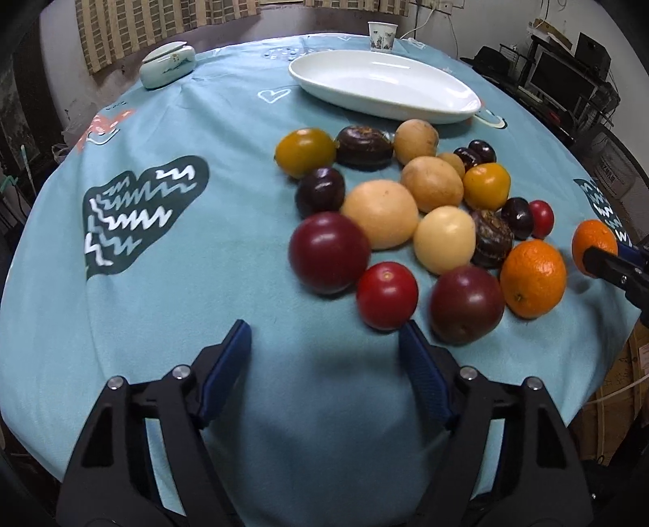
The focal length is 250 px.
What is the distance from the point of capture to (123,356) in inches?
3.99

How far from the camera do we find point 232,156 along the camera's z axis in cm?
19.2

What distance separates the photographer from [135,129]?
0.239 metres

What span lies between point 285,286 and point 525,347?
0.149 metres

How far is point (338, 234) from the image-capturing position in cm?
10.8

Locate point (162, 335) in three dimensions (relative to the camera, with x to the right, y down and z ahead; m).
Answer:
(-0.089, 0.043, 0.112)

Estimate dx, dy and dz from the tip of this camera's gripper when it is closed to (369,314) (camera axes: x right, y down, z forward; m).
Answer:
(0.020, -0.010, -0.027)

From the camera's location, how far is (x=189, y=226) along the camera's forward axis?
15.0 centimetres

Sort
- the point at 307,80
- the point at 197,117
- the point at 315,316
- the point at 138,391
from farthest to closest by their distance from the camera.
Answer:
the point at 197,117, the point at 307,80, the point at 315,316, the point at 138,391

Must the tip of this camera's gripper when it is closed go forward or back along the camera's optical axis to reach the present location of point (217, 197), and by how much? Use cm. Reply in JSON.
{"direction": "forward", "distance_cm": 3.4}

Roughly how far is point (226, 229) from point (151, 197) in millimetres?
87

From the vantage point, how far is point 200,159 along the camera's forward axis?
0.627 feet

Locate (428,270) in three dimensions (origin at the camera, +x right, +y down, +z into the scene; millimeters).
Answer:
(59, 7, 133)

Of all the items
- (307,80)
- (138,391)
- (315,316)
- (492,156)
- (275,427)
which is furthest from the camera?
(307,80)

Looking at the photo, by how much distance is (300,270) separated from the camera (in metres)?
0.112

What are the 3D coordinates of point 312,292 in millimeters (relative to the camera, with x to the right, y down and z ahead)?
(-6, 18, 128)

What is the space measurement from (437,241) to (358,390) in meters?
0.085

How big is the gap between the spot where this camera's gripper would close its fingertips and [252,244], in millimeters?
62

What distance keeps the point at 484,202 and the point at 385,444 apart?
0.165m

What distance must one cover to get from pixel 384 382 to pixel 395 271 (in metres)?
0.052

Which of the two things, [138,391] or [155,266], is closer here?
[138,391]

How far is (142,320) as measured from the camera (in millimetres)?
115

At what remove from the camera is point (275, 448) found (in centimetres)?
8.5

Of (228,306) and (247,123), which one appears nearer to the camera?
(228,306)

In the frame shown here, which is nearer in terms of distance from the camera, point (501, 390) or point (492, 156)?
point (501, 390)

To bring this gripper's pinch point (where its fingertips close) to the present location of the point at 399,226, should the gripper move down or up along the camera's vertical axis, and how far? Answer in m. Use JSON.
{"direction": "up", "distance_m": 0.052}

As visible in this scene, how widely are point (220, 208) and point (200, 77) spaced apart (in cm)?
39.5
